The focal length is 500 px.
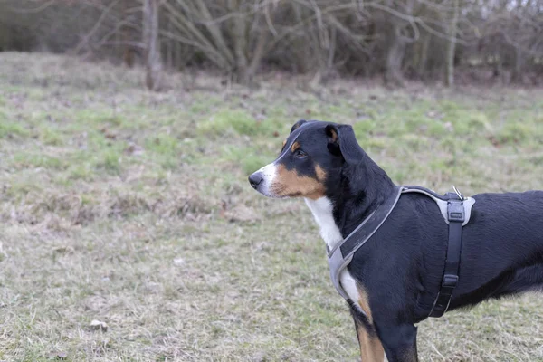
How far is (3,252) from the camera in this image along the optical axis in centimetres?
466

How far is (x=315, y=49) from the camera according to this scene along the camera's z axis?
15.6 m

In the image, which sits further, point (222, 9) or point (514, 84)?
point (514, 84)

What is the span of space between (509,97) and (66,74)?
12586mm

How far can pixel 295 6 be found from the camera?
44.5 feet

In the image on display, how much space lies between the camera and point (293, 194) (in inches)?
117

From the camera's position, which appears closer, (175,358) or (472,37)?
(175,358)

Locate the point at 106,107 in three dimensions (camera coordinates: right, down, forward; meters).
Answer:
(-3.19, -1.43, 9.74)

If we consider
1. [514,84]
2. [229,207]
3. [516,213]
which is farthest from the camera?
[514,84]

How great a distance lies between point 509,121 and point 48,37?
20.2 metres

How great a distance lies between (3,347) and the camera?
3.35 m

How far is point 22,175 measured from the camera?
6180 millimetres

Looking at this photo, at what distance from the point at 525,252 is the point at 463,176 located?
15.5 ft

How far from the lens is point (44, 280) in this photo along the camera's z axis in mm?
4293

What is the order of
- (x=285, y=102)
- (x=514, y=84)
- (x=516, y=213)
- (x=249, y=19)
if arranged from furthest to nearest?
(x=514, y=84), (x=249, y=19), (x=285, y=102), (x=516, y=213)

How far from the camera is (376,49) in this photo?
17.4 meters

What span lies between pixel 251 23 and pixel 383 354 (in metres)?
12.3

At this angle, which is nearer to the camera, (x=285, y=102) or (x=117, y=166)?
(x=117, y=166)

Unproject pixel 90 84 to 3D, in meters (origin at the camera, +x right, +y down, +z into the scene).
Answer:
(-4.51, -2.41, 12.60)

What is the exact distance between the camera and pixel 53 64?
16078 mm

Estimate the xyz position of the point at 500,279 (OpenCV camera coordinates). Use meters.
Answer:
(1.26, 0.54, 2.76)

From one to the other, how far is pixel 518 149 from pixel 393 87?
6714mm

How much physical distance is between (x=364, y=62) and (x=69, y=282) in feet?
50.0
